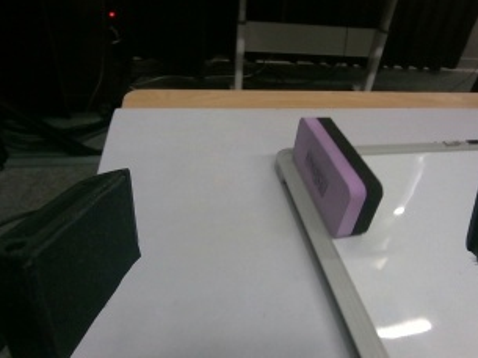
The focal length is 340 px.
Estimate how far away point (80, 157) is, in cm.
132.6
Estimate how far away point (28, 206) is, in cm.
111.3
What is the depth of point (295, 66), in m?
2.24
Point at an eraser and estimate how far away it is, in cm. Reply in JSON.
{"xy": [344, 187], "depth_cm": 24.5}
